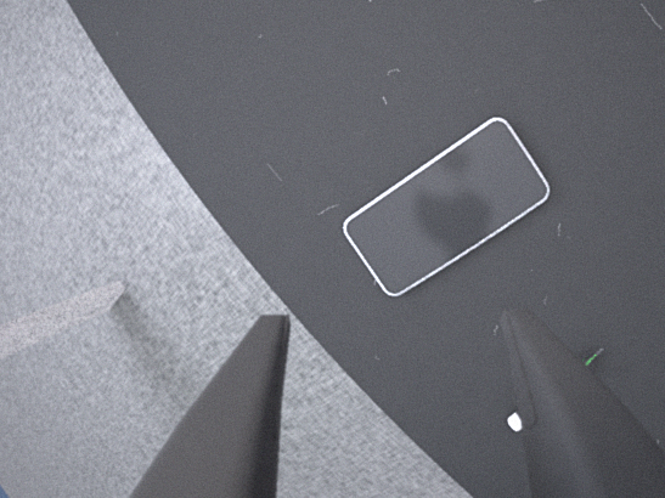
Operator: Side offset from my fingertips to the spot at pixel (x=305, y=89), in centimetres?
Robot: 4.9 left
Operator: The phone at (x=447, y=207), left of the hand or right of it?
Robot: right
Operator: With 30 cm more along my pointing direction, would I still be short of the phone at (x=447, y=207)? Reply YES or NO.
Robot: NO
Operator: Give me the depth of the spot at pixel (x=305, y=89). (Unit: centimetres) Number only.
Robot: 32.0
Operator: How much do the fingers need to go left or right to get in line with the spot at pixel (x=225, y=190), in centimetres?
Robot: 12.1 left
